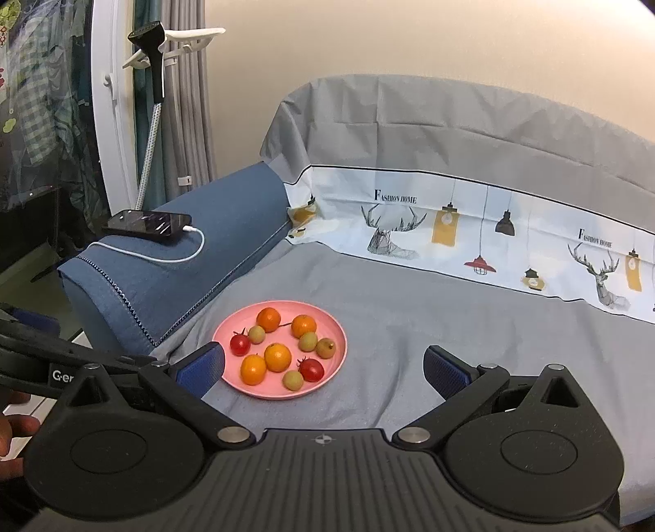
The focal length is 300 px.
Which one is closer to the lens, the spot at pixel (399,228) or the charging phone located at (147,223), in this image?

That's the charging phone located at (147,223).

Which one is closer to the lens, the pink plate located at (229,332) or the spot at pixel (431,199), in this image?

That's the pink plate located at (229,332).

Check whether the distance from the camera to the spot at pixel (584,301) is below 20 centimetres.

No

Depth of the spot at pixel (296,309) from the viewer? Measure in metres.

0.515 metres, roughly.

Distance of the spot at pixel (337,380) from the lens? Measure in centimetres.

Roughly 40.7 centimetres.

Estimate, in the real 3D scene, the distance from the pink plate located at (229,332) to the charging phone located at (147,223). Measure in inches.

Roughly 8.9 inches.

